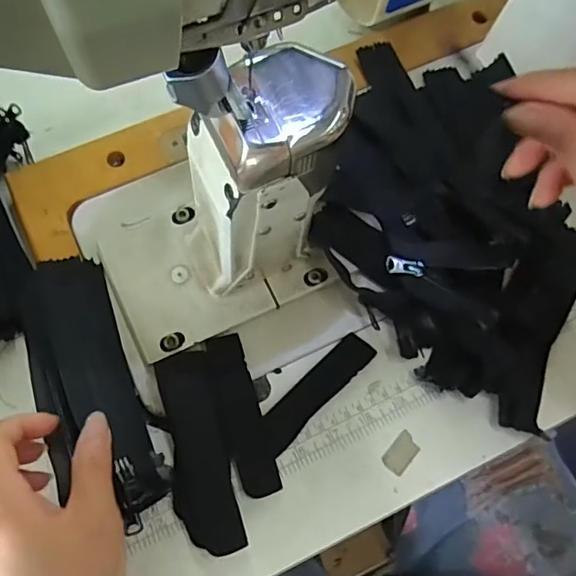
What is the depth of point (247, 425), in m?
0.35
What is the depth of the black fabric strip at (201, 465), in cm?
34.2
